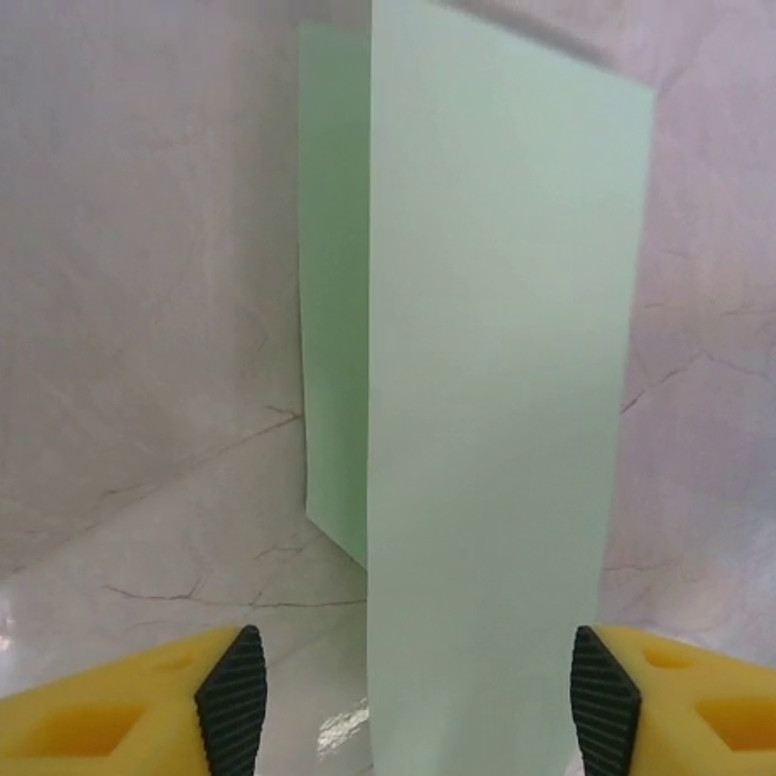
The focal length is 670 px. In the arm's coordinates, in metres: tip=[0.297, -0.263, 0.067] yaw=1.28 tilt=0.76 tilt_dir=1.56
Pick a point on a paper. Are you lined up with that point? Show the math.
Paper: at (497, 423)
Where the gripper would land if lowered straight down: (238, 540)
Gap right in the image ≈ 0.068 m
Gap up in the image ≈ 0.011 m
Image right, in the arm's axes = (cos(yaw), sin(yaw)) = (cos(1.28), sin(1.28)) = (0.287, 0.958)
Image up, in the arm's axes = (-sin(yaw), cos(yaw)) = (-0.958, 0.287)
Move = gap right × image right + gap up × image up = 0.068 × (0.287, 0.958) + 0.011 × (-0.958, 0.287) = (0.009, 0.068) m
Goal = tip + move = (0.297, -0.263) + (0.009, 0.068) = (0.306, -0.195) m
Distance to move = √(0.009² + 0.068²) = 0.069 m
Lined up (within 0.02 m)? 0.069 ≥ 0.02, so no
